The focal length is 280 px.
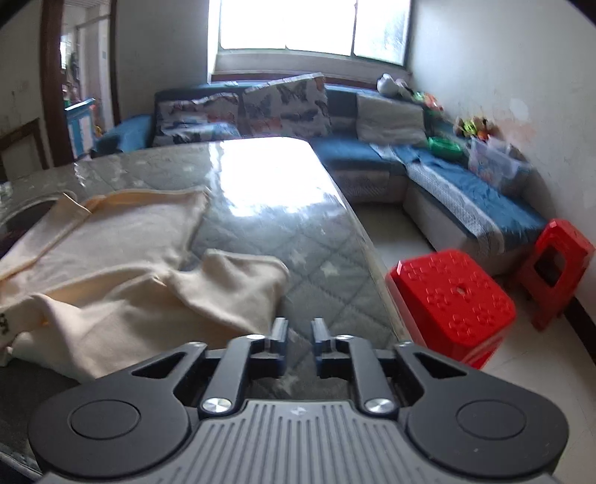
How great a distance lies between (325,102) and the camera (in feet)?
5.93

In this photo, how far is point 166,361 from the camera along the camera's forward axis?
0.255 ft

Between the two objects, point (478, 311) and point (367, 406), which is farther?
point (478, 311)

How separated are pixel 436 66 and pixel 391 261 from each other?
85.23 inches

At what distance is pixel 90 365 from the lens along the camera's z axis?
0.529 feet

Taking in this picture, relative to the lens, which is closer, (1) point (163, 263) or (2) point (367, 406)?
(2) point (367, 406)

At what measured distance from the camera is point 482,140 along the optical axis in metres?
1.51

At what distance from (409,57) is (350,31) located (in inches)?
29.29

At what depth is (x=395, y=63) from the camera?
240.4cm

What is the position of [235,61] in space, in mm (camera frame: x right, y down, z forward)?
(-607, -1910, 2130)

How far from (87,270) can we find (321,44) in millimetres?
3026

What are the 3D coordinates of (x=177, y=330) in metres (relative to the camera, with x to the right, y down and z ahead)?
(-0.100, 0.059, 0.210)

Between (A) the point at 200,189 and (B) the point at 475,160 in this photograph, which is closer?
(A) the point at 200,189

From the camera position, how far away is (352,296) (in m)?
0.26

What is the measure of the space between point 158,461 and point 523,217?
5.628ft

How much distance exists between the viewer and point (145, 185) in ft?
1.40

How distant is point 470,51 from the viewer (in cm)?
149.4
